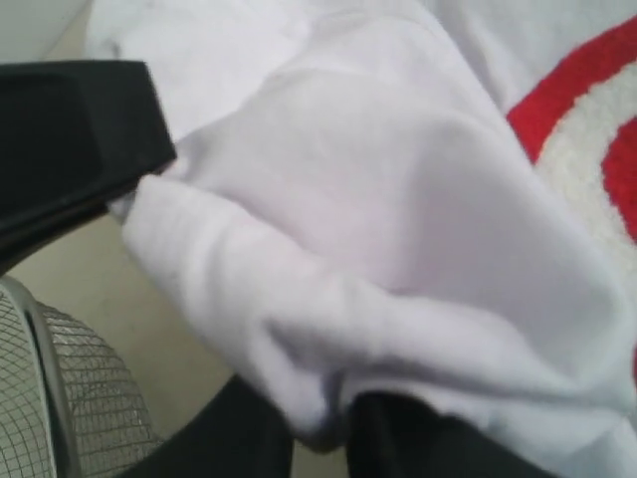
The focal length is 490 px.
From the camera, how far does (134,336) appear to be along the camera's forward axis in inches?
9.65

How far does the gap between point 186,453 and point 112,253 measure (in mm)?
239

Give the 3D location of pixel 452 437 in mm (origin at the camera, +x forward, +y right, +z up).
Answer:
(67, 18, -30)

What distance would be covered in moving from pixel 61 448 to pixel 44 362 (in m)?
0.032

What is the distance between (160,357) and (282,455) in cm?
17.6

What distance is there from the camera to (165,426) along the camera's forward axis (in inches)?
8.30

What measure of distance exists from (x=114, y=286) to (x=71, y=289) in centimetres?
6.1

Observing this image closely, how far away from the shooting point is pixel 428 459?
0.062 m

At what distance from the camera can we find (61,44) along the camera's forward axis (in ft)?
1.322

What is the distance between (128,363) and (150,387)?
0.025 metres

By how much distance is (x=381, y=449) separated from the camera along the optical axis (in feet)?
0.210

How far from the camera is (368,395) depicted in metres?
0.080

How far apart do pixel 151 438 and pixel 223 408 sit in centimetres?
16.3

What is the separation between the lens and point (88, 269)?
11.85 inches

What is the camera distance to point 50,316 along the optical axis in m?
0.190

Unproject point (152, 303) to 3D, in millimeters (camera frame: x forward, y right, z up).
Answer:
(239, -80, -41)

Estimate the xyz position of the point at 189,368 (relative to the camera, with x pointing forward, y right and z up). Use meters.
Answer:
(0.207, -0.054, -0.063)

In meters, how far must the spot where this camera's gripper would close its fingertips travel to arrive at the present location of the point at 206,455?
0.059

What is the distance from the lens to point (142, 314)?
0.800 ft
